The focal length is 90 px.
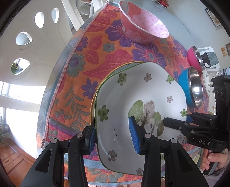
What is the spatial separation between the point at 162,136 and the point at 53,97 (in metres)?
0.254

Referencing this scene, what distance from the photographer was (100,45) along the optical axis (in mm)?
219

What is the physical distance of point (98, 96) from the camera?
0.106 m

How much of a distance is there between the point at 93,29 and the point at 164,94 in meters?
0.275

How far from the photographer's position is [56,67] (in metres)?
0.191

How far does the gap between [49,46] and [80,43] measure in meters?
0.112

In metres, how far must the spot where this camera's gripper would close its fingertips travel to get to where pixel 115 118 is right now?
0.003

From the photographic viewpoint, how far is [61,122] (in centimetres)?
17.5

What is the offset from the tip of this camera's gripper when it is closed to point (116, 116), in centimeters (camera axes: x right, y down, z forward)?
(0.4, -0.4, 0.2)

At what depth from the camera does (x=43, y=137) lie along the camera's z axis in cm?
15.4

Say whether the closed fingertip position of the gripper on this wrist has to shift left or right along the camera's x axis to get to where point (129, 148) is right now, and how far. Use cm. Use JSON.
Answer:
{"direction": "right", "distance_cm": 2.7}

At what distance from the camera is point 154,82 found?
149 mm

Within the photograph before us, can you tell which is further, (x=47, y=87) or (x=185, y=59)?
(x=185, y=59)

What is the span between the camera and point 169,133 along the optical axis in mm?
136

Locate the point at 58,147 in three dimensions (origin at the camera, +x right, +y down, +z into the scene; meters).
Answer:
(-0.050, 0.046, 0.059)

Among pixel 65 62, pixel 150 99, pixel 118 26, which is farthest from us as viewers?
pixel 118 26

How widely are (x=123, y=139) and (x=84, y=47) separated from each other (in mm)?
239

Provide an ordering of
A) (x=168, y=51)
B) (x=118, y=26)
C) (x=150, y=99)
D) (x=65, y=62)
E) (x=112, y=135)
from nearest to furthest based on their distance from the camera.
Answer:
(x=112, y=135)
(x=150, y=99)
(x=65, y=62)
(x=118, y=26)
(x=168, y=51)

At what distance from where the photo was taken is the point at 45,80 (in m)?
0.219

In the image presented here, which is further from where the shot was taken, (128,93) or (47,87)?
(47,87)

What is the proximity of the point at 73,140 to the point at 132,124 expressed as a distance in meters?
0.070

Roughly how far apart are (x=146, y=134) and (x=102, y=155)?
61 mm

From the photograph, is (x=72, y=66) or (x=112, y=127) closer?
(x=112, y=127)

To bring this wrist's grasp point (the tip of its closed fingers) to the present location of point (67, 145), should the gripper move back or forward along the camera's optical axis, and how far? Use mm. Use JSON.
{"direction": "back", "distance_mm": 65}

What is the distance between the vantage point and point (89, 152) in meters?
0.067

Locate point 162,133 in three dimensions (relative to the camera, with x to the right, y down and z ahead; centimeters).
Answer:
(9.4, 7.3, 14.3)

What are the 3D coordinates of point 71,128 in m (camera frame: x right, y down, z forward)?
(-0.099, 0.076, 0.182)
